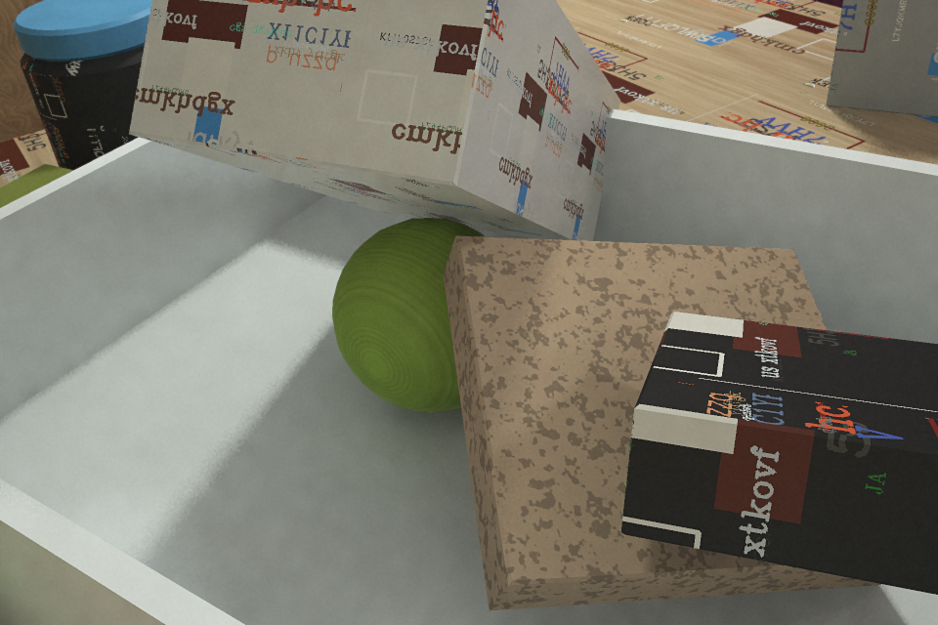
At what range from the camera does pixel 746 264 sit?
11.42 inches

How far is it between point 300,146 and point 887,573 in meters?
0.163

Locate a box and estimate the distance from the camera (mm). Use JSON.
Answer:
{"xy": [389, 104], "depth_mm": 222}

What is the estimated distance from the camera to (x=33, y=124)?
741 millimetres

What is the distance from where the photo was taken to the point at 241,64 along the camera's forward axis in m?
0.236

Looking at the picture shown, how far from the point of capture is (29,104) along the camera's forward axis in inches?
28.85

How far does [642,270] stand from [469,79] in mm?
93

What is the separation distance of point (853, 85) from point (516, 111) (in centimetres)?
34.0

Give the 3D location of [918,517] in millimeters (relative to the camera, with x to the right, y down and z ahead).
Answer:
(80, 36, 160)

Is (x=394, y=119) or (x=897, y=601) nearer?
(x=394, y=119)

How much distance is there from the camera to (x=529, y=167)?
0.887 feet

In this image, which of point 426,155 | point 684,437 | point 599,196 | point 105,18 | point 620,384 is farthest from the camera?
point 105,18

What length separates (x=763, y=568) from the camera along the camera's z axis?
23.0 centimetres

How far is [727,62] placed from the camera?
590 millimetres

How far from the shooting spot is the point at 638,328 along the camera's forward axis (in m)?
0.265

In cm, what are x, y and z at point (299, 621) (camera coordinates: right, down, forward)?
(-4.9, 9.0, 26.2)

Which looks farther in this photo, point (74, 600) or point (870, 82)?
point (870, 82)

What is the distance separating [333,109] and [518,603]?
0.132 metres
